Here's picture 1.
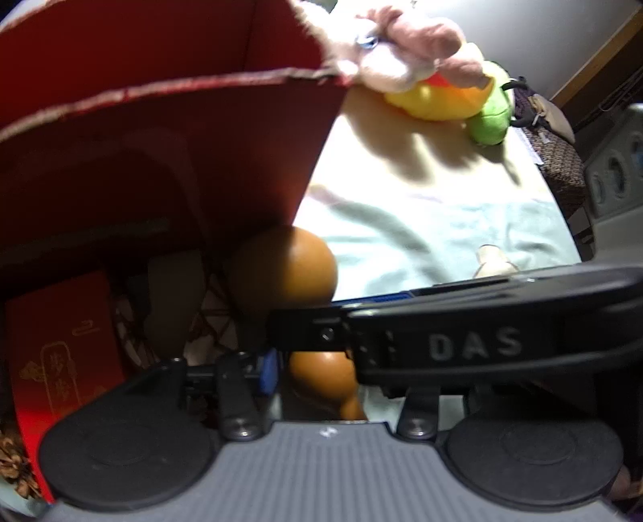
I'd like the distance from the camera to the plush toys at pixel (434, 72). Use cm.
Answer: Relative to the camera, the plush toys at pixel (434, 72) sit at a depth of 22.8 cm.
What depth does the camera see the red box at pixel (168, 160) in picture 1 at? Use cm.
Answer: The distance from the camera to the red box at pixel (168, 160) in picture 1 comes out to 9.1 cm.
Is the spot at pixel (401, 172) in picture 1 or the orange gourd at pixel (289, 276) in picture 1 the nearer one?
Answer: When the spot at pixel (401, 172) in picture 1 and the orange gourd at pixel (289, 276) in picture 1 are compared by distance to the camera, the closer is the orange gourd at pixel (289, 276) in picture 1.
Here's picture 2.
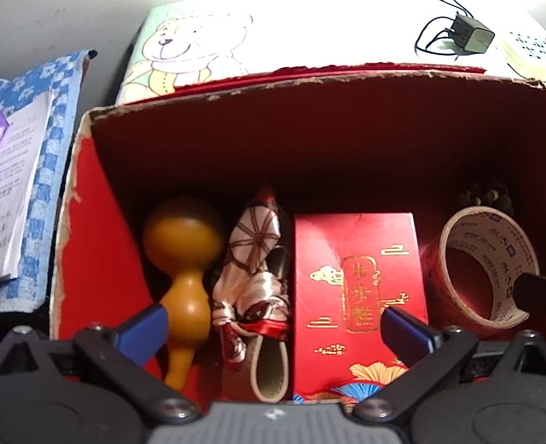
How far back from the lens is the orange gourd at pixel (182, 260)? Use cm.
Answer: Seen from the camera, the orange gourd at pixel (182, 260) lies at a depth of 20.7 cm.
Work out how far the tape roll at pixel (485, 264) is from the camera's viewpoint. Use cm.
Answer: Judging by eye, the tape roll at pixel (485, 264) is 23.6 cm from the camera.
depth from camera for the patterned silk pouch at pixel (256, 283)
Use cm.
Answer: Looking through the camera, the patterned silk pouch at pixel (256, 283) is about 19.6 cm away.
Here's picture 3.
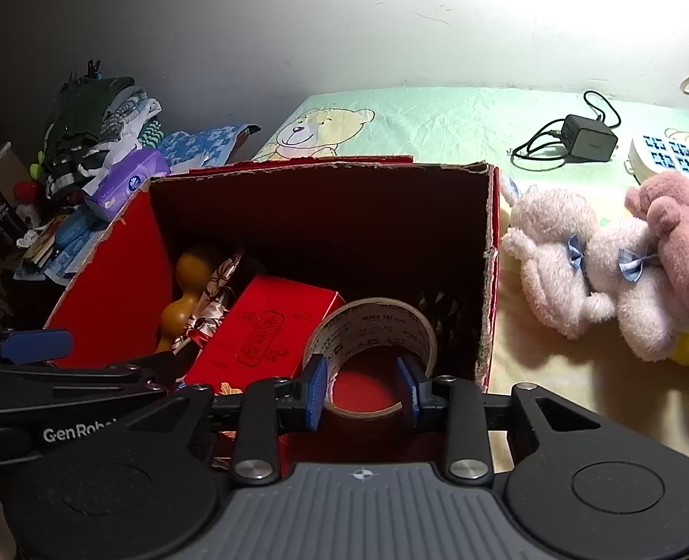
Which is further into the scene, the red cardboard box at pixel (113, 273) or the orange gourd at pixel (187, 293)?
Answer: Of the red cardboard box at pixel (113, 273) and the orange gourd at pixel (187, 293), the one with the larger depth is the orange gourd.
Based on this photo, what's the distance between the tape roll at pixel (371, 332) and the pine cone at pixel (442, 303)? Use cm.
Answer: Going straight from the tape roll at pixel (371, 332) to the pine cone at pixel (442, 303) covers 5.9 cm.
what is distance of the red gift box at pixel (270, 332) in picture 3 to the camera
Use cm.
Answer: Relative to the camera, the red gift box at pixel (270, 332) in picture 3 sits at a depth of 26.3 cm.
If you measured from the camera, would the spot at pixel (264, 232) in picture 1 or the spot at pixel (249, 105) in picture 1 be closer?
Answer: Weighing the spot at pixel (264, 232) in picture 1 against the spot at pixel (249, 105) in picture 1 for camera distance, the nearer is the spot at pixel (249, 105) in picture 1.
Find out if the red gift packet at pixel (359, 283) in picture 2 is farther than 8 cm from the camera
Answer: yes
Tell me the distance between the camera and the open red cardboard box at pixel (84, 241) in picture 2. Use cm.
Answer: The z-distance from the camera to the open red cardboard box at pixel (84, 241) in picture 2 is 13.9 cm.
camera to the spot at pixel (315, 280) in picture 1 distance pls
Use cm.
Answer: The distance from the camera to the spot at pixel (315, 280) in picture 1 comes out to 13.9 cm.
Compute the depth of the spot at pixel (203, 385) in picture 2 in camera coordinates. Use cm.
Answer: The spot at pixel (203, 385) in picture 2 has a depth from the camera of 20.6 cm.
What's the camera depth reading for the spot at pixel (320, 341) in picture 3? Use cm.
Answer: The spot at pixel (320, 341) in picture 3 sits 24.0 cm from the camera.
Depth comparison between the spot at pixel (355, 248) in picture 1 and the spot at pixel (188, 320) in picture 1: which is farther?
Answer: Measured from the camera, the farther of the spot at pixel (355, 248) in picture 1 and the spot at pixel (188, 320) in picture 1 is the spot at pixel (355, 248) in picture 1.
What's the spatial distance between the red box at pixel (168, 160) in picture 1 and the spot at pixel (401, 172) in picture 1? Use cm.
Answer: The spot at pixel (401, 172) in picture 1 lies at a distance from the red box at pixel (168, 160) in picture 1 of about 21.2 cm.
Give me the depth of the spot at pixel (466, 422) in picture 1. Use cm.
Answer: The spot at pixel (466, 422) in picture 1 has a depth from the camera of 5.9 cm.
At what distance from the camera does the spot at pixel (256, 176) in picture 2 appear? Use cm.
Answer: Along the camera's viewing axis, the spot at pixel (256, 176) in picture 2 is 21.9 cm out.
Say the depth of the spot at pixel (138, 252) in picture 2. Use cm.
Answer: The spot at pixel (138, 252) in picture 2 is at a depth of 21.2 cm.
